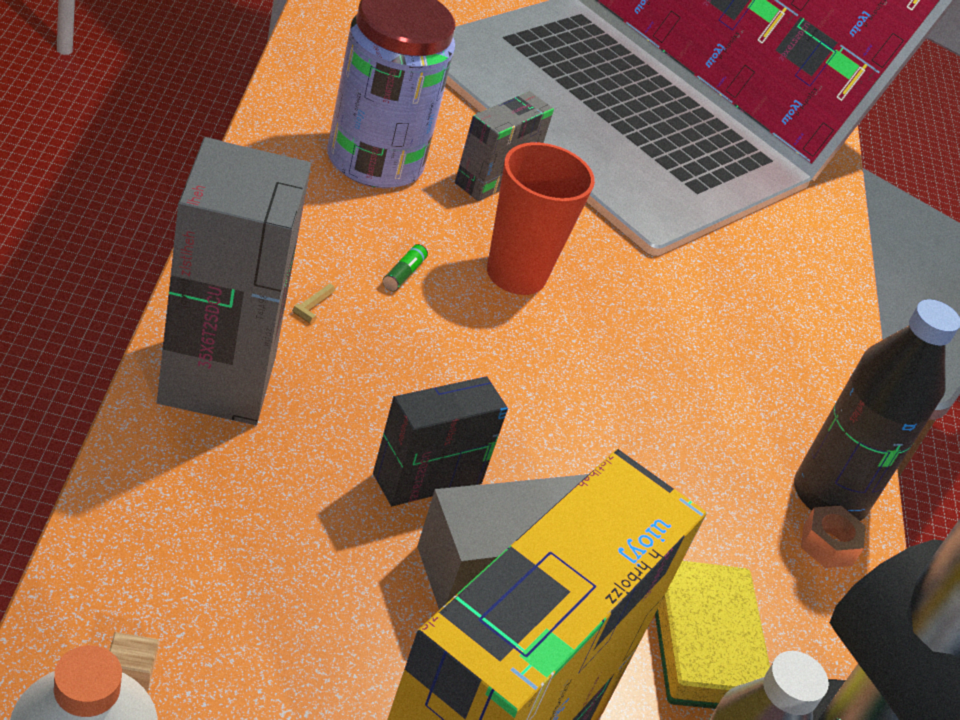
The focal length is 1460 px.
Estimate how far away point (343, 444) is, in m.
1.007
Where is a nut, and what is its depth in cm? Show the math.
Pixel: (840, 529)
Endpoints: (807, 519), (859, 554)
Span in the image = √((859 - 807)² + (554 - 519)²) = 63 px
True span ≈ 4.3 cm
Distance = focal length × true span / span in the image = 1460 × 4.3 / 63 = 99.7 cm
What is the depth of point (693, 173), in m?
1.318
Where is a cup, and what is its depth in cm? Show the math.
Pixel: (535, 216)
Endpoints: (494, 282), (561, 147)
Span in the image = √((561 - 494)² + (282 - 147)²) = 151 px
True span ≈ 11.8 cm
Distance = focal length × true span / span in the image = 1460 × 11.8 / 151 = 114.1 cm
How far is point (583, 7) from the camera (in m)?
1.488
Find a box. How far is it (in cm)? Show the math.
Pixel: (230, 279)
Endpoints: (171, 270), (287, 291)
Span in the image = √((287 - 171)² + (291 - 270)²) = 118 px
True span ≈ 7.3 cm
Distance = focal length × true span / span in the image = 1460 × 7.3 / 118 = 90.3 cm
